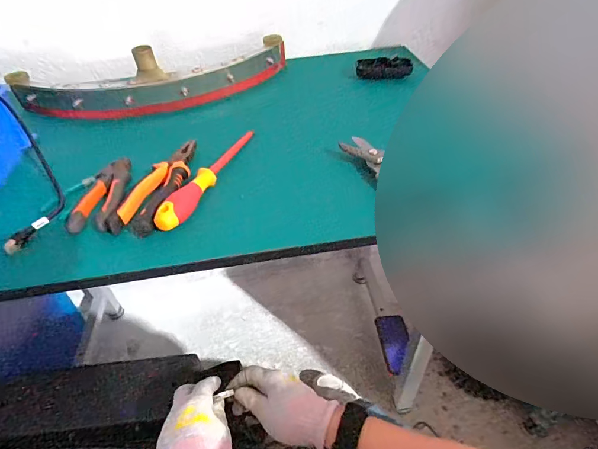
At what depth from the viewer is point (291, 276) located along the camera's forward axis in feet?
4.544

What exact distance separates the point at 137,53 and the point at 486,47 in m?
0.717

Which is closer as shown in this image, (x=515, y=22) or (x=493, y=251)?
(x=515, y=22)

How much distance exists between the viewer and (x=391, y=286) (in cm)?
121.0

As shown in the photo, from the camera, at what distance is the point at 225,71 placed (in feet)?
2.329

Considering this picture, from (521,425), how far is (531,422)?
0.103ft

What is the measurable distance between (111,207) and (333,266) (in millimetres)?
978

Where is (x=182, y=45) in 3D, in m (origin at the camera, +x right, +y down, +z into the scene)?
(-0.272, -0.417, 0.867)

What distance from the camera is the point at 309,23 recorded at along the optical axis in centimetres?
85.2

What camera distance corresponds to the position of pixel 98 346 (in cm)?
118.2

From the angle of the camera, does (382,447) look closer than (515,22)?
Yes

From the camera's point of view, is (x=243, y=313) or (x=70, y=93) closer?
(x=70, y=93)

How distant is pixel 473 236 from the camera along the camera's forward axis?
3.111 feet

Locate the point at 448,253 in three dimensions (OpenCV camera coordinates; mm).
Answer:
(408, 80, 1013)

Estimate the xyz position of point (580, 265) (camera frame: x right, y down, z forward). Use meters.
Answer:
(0.561, 0.081, 0.739)

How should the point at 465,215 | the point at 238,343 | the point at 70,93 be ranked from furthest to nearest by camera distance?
the point at 238,343, the point at 465,215, the point at 70,93

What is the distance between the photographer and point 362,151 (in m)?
0.526

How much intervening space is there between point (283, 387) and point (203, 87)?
55.9 cm

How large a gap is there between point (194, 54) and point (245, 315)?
2.622 feet

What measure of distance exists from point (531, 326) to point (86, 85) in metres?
1.137

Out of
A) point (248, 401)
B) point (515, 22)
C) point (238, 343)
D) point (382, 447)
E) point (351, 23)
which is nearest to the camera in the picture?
point (382, 447)

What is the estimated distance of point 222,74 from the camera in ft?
2.332

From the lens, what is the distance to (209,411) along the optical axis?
376mm
